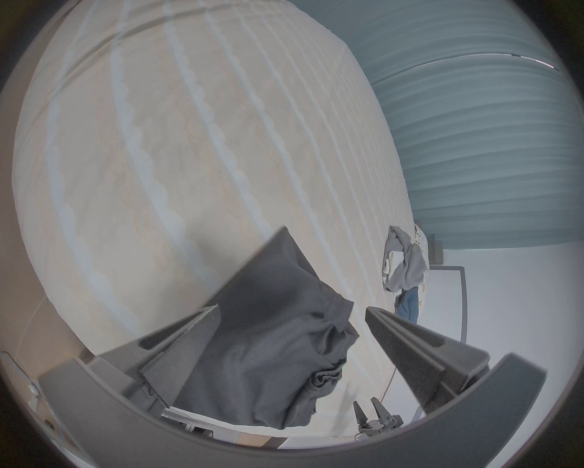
**If I drew a straight line from the spot at pixel [281, 154] to the spot at pixel [376, 98], how long would it be in inches?**
That's roughly 45.4 inches.

**distance camera the spot at pixel [255, 109]
(Unit: inches)**
Estimated at 6.6 inches.

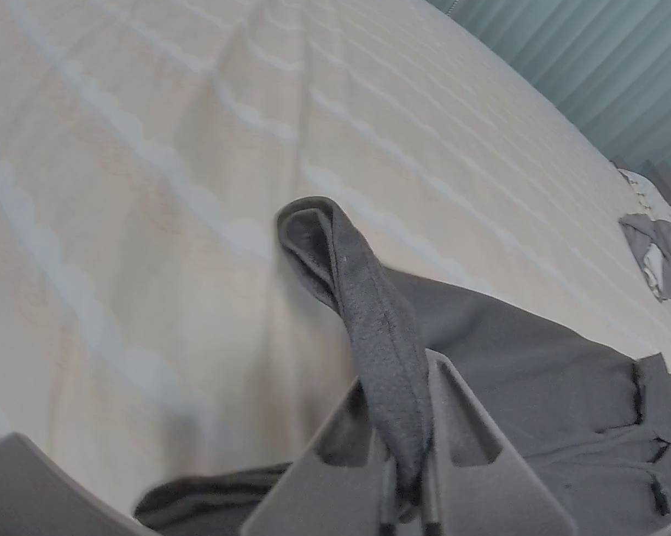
**If I drew a straight line from the spot at pixel [214, 326] to the spot at pixel [639, 356], how long would it be in inches?**
That's roughly 19.1 inches.

**distance camera the spot at pixel [170, 94]
(Unit: inches)**
Estimated at 6.5 inches.

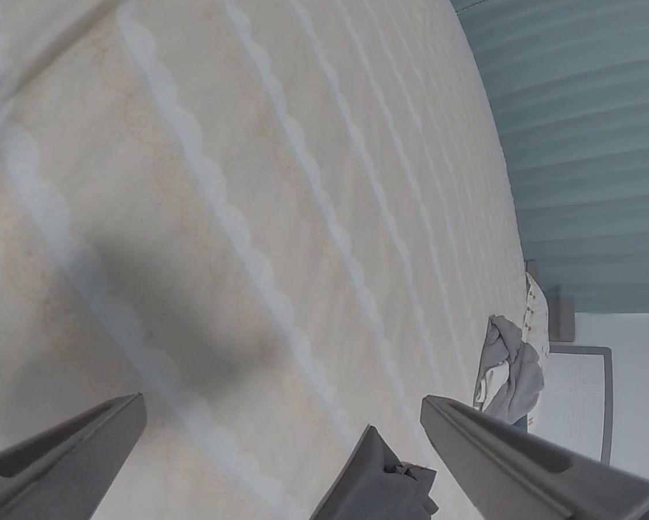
**If I drew a straight line from the spot at pixel [108, 352] to the spot at pixel [346, 493], how long would it be in inches?**
That's roughly 8.5 inches.

**distance camera the spot at pixel [346, 493]
(Unit: inches)**
Estimated at 8.3 inches.

